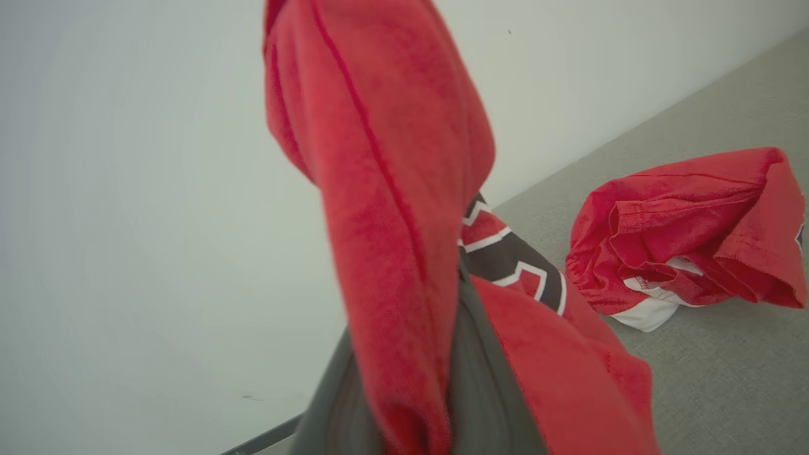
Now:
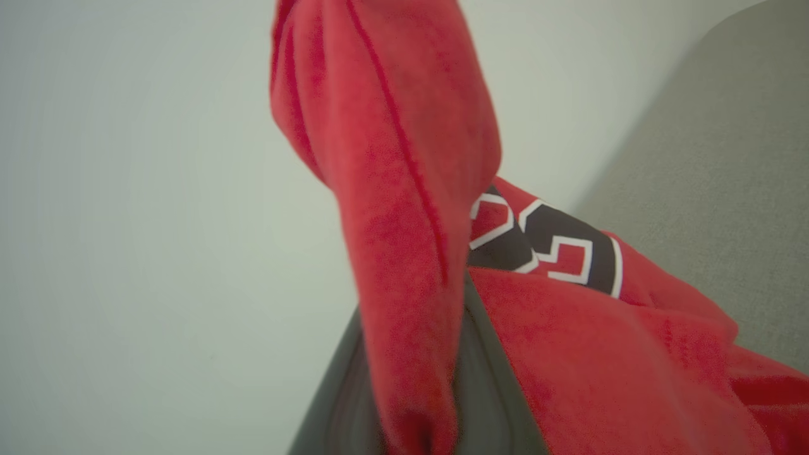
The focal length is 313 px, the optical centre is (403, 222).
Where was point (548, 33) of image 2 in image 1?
out of view
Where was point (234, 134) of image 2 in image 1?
out of view
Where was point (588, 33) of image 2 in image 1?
out of view
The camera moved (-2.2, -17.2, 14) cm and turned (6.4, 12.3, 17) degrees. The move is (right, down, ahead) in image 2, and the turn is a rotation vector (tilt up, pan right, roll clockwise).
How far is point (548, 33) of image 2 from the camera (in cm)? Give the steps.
Match in image 1: out of view, so can't triangulate
Estimated depth ≈ 41.4 cm
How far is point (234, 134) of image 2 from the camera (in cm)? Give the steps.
Match in image 1: out of view, so can't triangulate
Estimated depth ≈ 30.3 cm
